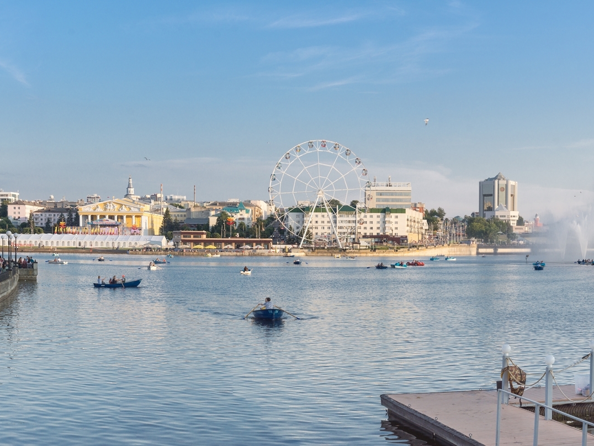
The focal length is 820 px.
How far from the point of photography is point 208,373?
29.0m

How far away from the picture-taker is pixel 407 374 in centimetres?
2947

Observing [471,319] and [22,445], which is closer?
[22,445]

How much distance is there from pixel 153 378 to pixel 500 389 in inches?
556

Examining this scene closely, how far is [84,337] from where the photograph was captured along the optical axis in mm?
38975

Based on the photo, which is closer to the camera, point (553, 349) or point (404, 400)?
point (404, 400)

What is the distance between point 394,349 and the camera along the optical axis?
121ft

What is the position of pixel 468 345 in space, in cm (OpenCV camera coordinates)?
(795, 570, 3885)

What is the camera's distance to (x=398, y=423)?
20821mm

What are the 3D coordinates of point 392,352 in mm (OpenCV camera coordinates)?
(4091, 5545, 35634)

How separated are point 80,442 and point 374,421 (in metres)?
7.44

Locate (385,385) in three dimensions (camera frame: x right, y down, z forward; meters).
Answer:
(2.85, 5.25, 26.84)

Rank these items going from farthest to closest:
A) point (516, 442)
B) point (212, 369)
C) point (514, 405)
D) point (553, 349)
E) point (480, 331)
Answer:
point (480, 331) > point (553, 349) > point (212, 369) > point (514, 405) > point (516, 442)

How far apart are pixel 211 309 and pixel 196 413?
117 feet

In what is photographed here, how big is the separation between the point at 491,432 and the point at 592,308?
169ft

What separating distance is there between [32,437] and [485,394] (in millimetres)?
11168

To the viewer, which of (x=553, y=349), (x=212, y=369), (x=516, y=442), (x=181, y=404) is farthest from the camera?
(x=553, y=349)

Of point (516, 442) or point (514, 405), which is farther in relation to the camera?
point (514, 405)

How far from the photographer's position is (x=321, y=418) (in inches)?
858

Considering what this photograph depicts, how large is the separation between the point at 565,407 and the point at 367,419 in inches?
191

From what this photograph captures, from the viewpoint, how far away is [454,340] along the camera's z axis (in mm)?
41026

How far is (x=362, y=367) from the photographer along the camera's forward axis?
30882mm

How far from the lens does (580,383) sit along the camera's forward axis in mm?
21200
